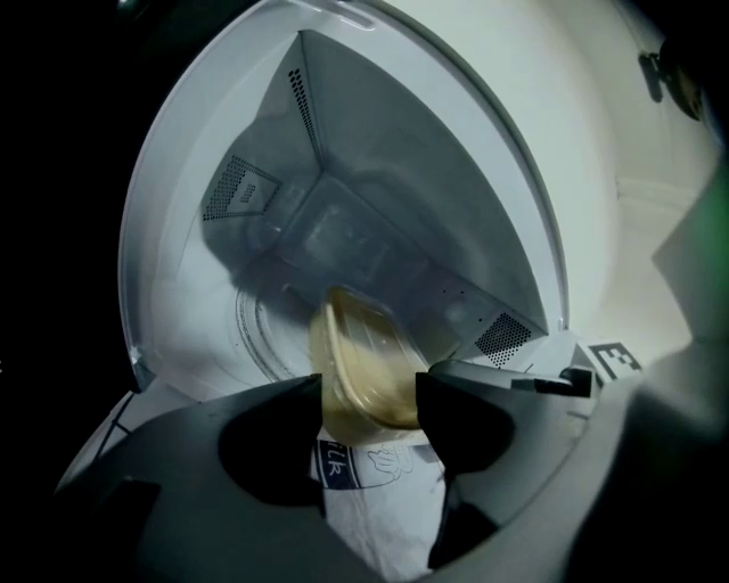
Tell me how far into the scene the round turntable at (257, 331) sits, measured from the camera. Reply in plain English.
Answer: It's about 134 mm away.
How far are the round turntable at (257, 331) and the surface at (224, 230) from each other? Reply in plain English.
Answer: About 105 mm, straight-line.
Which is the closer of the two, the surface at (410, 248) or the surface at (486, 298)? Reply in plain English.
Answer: The surface at (486, 298) is nearer the lens.
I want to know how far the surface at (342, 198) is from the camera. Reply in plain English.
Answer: 284 mm or so.
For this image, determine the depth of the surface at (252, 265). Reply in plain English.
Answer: I'd say 198 mm.
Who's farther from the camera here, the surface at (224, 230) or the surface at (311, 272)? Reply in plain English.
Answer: That's the surface at (311, 272).
